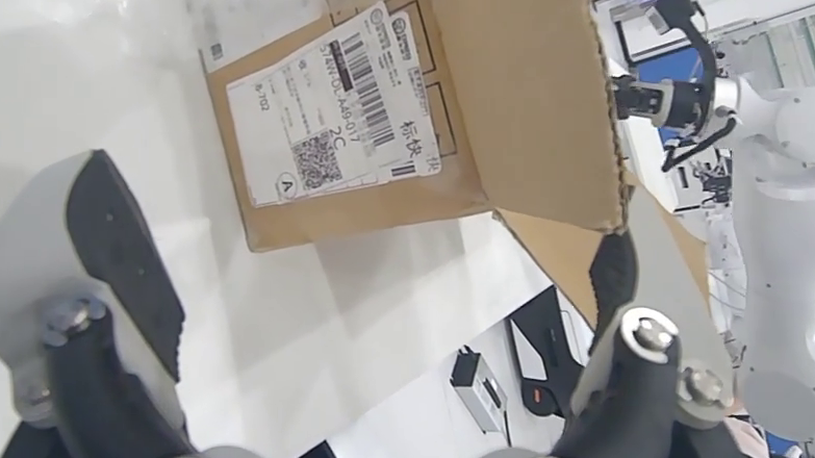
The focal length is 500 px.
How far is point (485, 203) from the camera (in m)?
0.211
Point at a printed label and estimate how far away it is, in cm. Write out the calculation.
Location: (340, 117)
Edges: (314, 42), (347, 188)
Span in pixels = √((347 − 314)² + (188 − 42)²) = 150 px
Physical span ≈ 7.6 cm
Depth = focal length × physical span / span in pixels = 500 × 7.6 / 150 = 25.3 cm
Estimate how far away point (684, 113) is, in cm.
52.5
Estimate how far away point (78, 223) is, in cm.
8.7
